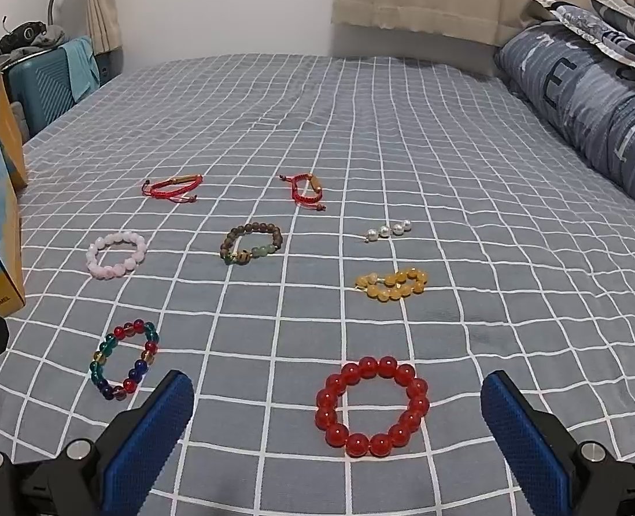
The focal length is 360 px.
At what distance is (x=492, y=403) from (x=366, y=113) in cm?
76.5

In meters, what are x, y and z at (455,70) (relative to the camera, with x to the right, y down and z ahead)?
(0.460, -0.652, 1.037)

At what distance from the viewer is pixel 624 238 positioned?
37.0cm

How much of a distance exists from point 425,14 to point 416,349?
1.065 meters

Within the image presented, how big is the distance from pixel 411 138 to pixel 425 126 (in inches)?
3.95

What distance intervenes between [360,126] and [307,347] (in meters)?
0.552

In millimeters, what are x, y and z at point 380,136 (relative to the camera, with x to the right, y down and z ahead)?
(117, -234, 645)

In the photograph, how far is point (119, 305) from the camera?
27.6 centimetres

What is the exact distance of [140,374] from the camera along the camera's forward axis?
22.9cm

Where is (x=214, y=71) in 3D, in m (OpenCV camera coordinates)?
(-0.338, -0.602, 1.002)

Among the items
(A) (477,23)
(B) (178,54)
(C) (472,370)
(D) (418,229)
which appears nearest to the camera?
(C) (472,370)

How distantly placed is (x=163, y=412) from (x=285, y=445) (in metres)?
0.125

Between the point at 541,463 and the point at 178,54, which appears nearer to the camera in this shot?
the point at 541,463

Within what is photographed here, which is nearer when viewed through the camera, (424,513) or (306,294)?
(424,513)

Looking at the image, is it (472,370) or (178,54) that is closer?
(472,370)

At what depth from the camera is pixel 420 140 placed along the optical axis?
25.19 inches

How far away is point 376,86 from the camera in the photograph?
0.919m

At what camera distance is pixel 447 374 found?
230 mm

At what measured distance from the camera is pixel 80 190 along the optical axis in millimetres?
463

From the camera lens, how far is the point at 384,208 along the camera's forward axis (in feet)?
1.328

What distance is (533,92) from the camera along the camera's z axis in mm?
829

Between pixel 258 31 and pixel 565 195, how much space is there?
3.614 ft

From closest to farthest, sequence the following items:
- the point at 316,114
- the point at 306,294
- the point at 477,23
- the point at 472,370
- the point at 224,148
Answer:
the point at 472,370 < the point at 306,294 < the point at 224,148 < the point at 316,114 < the point at 477,23
